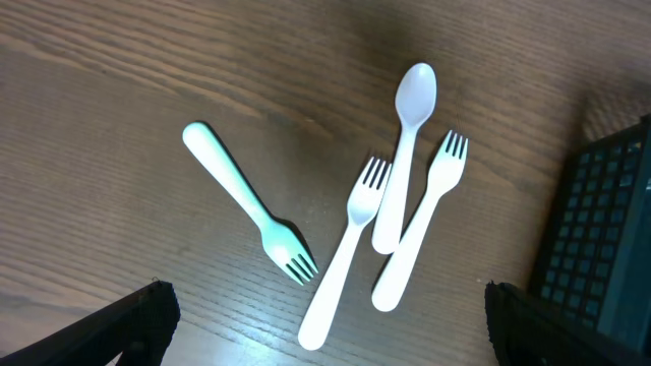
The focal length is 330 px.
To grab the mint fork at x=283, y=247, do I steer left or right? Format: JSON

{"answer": "left"}

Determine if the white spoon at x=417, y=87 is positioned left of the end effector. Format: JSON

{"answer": false}

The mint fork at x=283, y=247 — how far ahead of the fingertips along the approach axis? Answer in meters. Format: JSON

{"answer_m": 0.139}

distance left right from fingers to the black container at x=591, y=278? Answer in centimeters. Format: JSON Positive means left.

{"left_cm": -17.2}

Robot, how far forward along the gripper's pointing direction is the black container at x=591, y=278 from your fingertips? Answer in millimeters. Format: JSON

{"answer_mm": 93}

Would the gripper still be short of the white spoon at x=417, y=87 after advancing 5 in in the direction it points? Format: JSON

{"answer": true}

